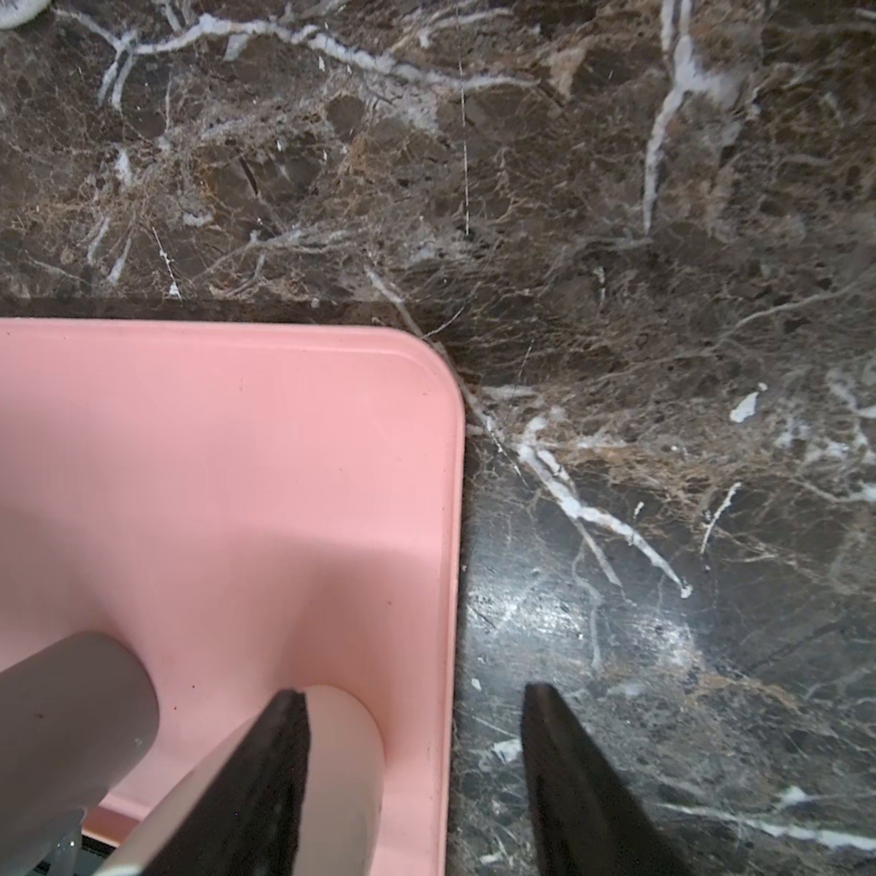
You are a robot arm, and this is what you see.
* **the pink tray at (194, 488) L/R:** Left
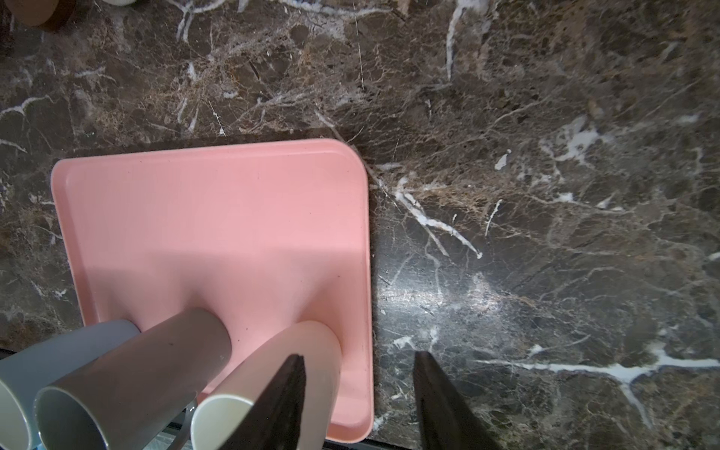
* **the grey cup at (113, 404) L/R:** Left
